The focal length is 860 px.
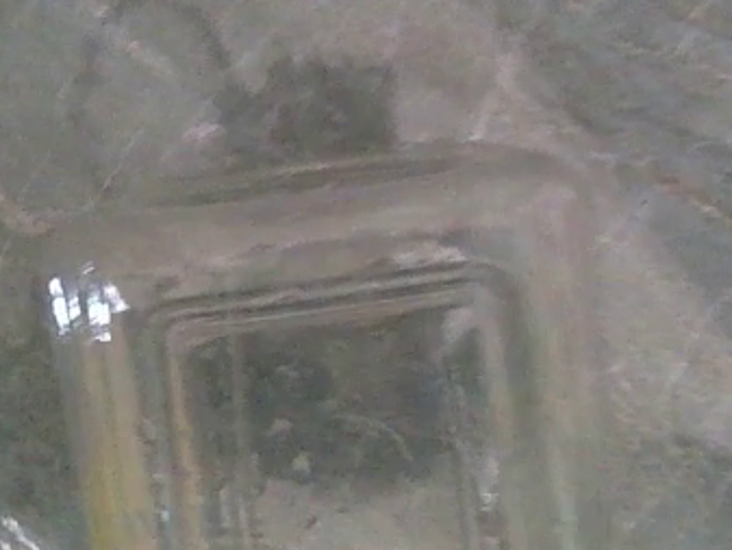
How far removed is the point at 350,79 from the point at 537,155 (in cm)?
3.2

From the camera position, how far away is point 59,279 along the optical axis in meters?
0.134

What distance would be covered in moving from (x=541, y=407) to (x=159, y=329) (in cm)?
6.4

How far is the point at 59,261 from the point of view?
0.439 ft

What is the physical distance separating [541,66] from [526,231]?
0.087 ft

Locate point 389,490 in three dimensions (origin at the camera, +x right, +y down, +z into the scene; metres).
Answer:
(0.004, 0.035, 0.144)

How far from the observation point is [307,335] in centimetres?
13.9

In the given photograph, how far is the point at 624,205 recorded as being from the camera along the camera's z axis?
0.456ft

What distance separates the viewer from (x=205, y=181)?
0.438 ft

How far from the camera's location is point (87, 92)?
0.130m

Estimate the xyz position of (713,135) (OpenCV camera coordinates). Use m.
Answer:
(0.056, -0.023, 0.138)

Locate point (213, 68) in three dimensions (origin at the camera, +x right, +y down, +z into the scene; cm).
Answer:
(-2.4, -3.2, 13.1)

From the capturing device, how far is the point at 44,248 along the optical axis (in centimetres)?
13.3

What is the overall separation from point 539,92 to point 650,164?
0.022m

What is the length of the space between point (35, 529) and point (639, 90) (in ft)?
0.398

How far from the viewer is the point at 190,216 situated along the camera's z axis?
0.134 metres

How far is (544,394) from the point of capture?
0.143m

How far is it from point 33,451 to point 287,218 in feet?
0.184
